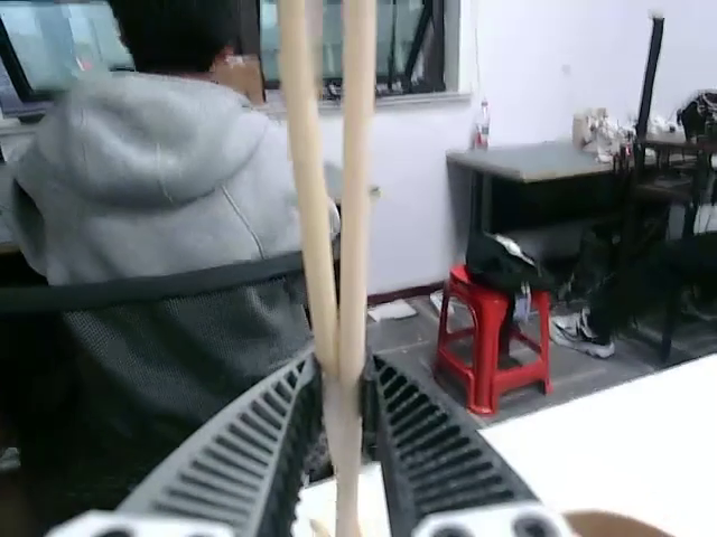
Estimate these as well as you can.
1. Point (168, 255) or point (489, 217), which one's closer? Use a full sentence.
Of the two, point (489, 217) and point (168, 255), the one nearest the camera is point (168, 255).
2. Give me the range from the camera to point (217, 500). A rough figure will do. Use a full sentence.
In this image, the depth of point (217, 500) is roughly 81 mm.
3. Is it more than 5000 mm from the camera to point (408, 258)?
No
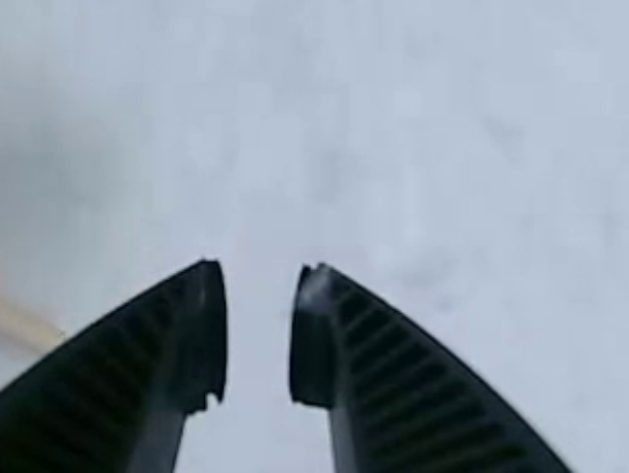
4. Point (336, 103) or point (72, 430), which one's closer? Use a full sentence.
Of the two, point (72, 430) and point (336, 103), the one nearest the camera is point (72, 430).
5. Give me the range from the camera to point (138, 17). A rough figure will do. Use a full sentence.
In this image, the depth of point (138, 17) is roughly 173 mm.
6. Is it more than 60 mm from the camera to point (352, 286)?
Yes
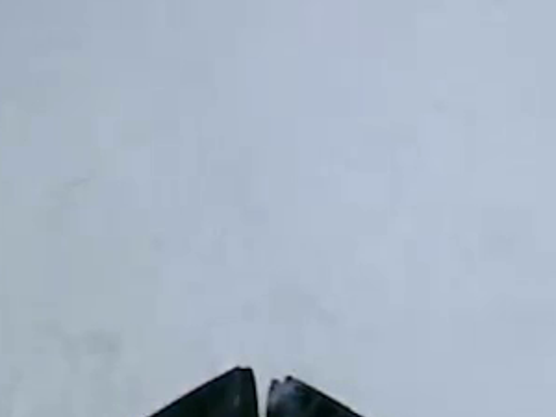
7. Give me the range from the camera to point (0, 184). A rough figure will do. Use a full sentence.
In this image, the depth of point (0, 184) is roughly 320 mm.
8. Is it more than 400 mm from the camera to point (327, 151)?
No
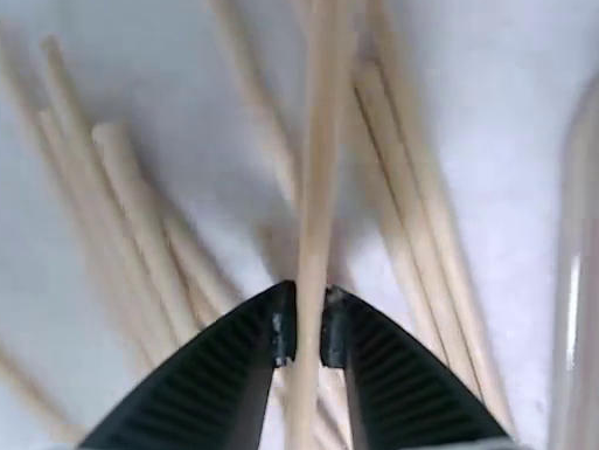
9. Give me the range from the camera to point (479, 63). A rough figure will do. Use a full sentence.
In this image, the depth of point (479, 63) is roughly 115 mm.
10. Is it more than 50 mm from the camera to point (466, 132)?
Yes
